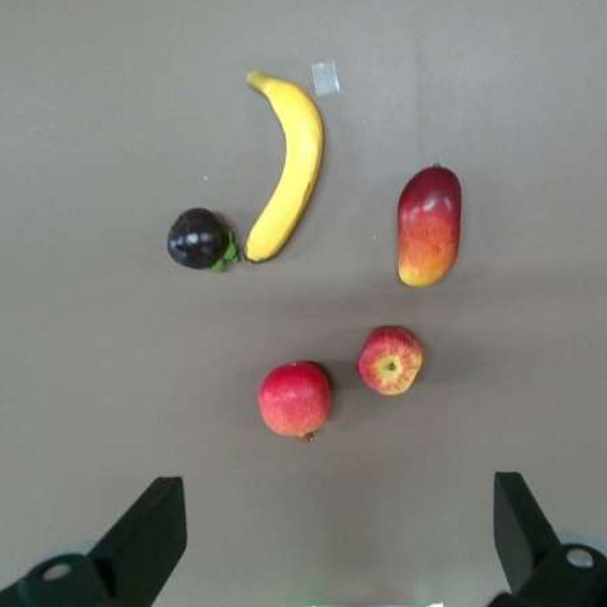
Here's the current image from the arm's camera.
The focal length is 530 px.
[request] If the camera panned left, would the elongated red fruit at pixel 430,202's distance from the centre of the view grow?
[reply] yes
[request] A person stands opposite the camera, facing it. Is 'reach left from the apple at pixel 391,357' the right advice for getting the banana?
[reply] no
[request] Tap the elongated red fruit at pixel 430,202 on its side farthest from the banana. Does it scoot left or right as the camera sees it?
[reply] left
